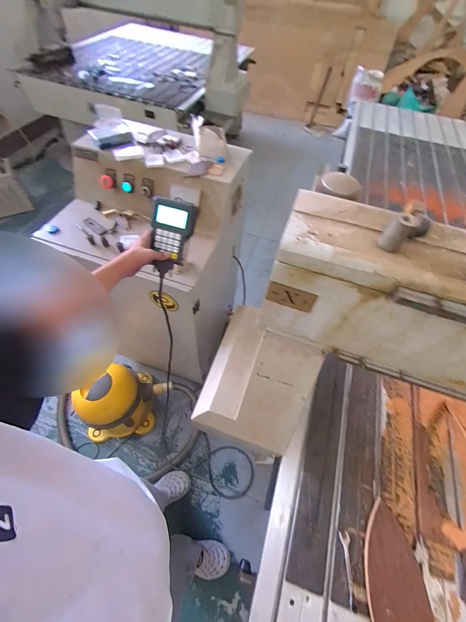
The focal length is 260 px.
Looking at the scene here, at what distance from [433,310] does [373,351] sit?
0.520ft

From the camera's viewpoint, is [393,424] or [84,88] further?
[84,88]

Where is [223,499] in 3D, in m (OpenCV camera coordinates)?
(-0.048, 0.908, 1.238)

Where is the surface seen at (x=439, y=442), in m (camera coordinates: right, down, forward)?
(0.590, 0.376, 0.732)

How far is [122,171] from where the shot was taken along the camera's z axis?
0.858 m

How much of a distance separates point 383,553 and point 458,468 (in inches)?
12.74

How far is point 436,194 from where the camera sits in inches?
58.01

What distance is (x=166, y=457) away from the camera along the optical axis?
1309 millimetres

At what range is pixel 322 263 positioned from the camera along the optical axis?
1.164ft

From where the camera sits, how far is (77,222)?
862 millimetres

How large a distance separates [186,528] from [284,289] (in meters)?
1.305

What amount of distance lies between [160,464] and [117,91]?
2638mm

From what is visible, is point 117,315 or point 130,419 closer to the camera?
point 117,315

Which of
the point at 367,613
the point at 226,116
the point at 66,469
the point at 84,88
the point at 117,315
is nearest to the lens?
the point at 66,469

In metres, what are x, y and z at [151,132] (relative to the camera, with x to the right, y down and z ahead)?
(-0.292, -0.641, 0.922)

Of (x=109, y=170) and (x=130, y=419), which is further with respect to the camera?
(x=130, y=419)

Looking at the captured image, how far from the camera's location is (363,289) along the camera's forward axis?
1.202ft

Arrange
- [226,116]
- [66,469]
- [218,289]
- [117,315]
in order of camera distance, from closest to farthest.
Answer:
1. [66,469]
2. [117,315]
3. [218,289]
4. [226,116]

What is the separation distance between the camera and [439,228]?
1.251 feet

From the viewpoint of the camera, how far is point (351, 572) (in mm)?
569

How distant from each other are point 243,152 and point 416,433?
1.025m

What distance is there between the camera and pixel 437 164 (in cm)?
162.1

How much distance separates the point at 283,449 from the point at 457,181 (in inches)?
74.98
